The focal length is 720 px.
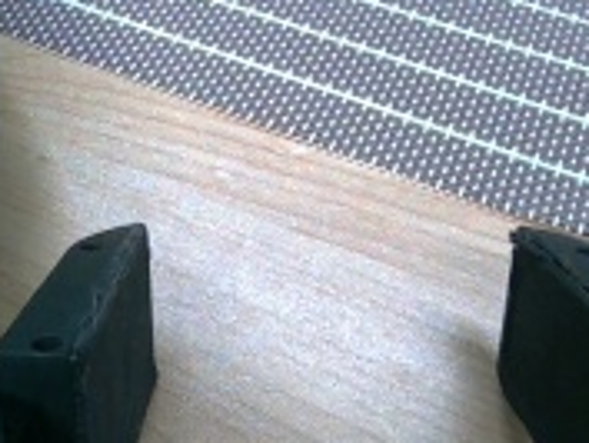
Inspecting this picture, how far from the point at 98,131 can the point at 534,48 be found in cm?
8.5

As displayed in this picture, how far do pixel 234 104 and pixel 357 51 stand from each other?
0.027 metres

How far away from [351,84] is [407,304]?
46 mm

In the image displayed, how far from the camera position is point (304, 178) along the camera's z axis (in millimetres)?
126

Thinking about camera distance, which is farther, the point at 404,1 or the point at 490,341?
the point at 404,1

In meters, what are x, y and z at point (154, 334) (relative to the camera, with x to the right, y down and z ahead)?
(-0.021, 0.017, 0.107)

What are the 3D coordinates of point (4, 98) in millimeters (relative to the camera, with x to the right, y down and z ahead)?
(-54, -23, 133)

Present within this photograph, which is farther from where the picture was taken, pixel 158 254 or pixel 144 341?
pixel 158 254

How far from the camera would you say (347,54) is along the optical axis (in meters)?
0.141

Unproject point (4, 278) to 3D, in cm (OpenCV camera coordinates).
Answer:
(-4.6, 0.9, 11.3)

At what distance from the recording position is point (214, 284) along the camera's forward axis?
11.4cm

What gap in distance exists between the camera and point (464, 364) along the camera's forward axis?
10.9 cm

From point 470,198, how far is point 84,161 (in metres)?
0.067

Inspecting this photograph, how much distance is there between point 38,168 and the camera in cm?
12.5

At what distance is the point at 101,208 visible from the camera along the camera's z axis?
121 mm

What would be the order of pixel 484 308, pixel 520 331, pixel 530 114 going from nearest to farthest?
pixel 520 331, pixel 484 308, pixel 530 114

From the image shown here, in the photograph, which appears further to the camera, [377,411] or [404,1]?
[404,1]

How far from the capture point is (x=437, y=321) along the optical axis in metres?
0.112

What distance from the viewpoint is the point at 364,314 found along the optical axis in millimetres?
112

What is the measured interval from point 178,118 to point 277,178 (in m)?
0.022

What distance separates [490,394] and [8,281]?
77 millimetres

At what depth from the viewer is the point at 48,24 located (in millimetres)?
143

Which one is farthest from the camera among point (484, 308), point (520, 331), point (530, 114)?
point (530, 114)
